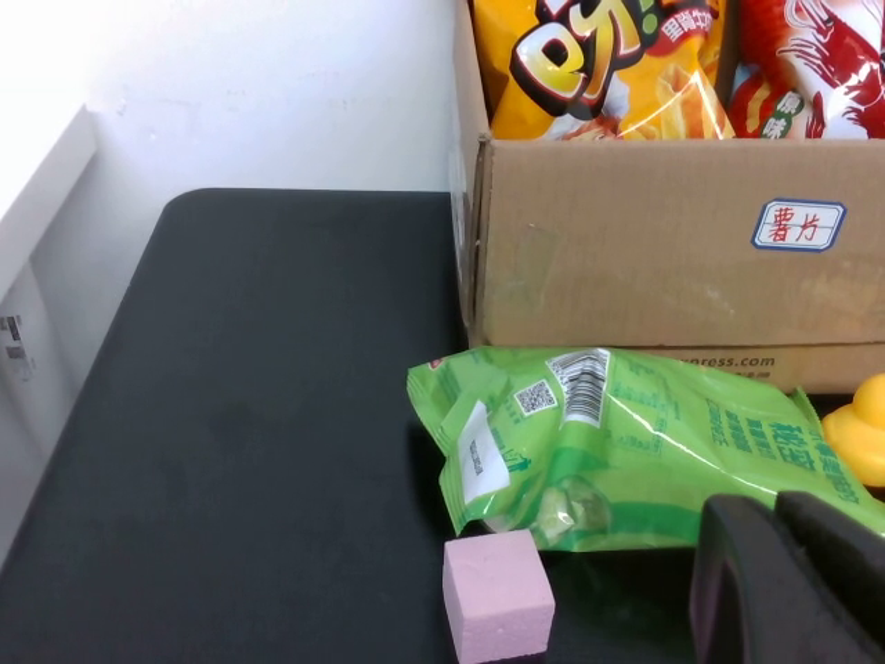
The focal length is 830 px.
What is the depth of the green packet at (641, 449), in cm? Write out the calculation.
Real size ≈ 17.0 cm
Edge pixels: (439, 449), (831, 449)
Size in the image = 831 - 439 = 392 px
Distance = focal length * real size / size in the image = 830 * 17.0 / 392 = 36.0 cm
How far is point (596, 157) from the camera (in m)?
0.356
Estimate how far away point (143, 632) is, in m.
0.345
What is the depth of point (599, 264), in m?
0.392
